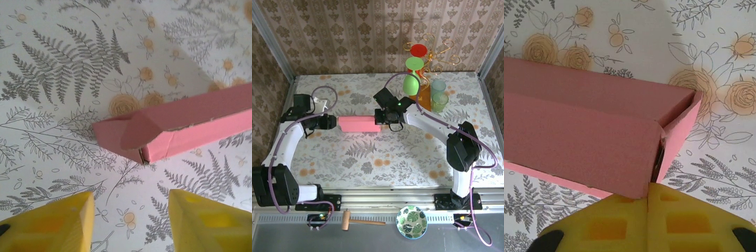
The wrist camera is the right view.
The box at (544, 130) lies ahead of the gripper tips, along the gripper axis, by 0.012 m.
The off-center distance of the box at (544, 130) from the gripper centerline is 0.036 m left.
